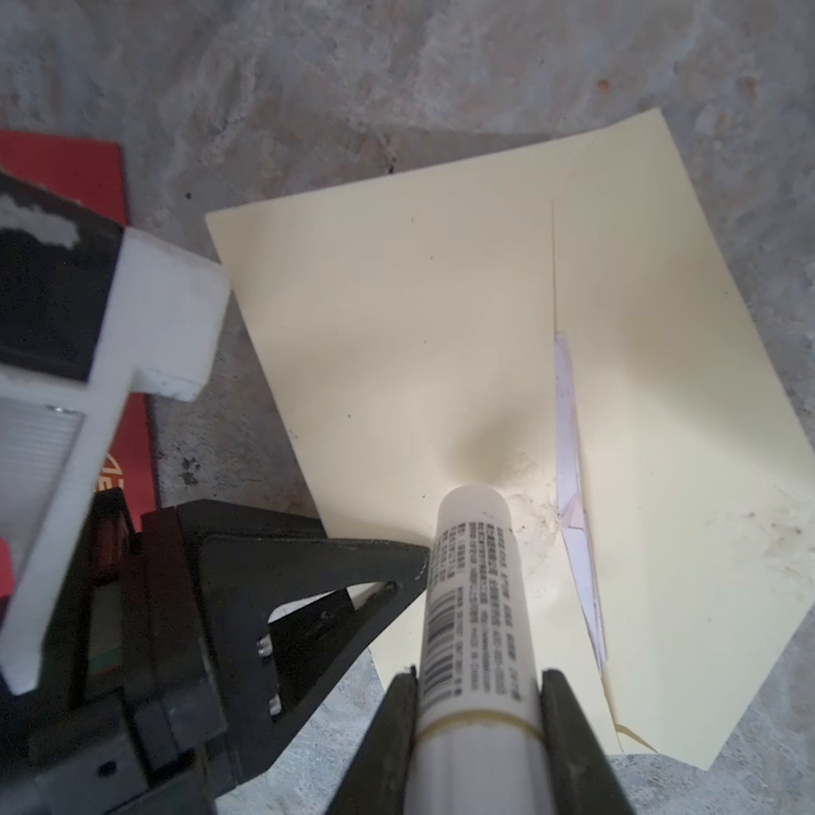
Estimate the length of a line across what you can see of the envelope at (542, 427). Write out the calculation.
True size ≈ 24.0 cm
Endpoints: (424, 169), (698, 768)
Apparent size = sqrt((698 - 424)^2 + (768 - 169)^2) = 659 px
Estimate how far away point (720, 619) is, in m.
0.166
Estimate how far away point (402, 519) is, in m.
0.162
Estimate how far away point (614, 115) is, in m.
0.130
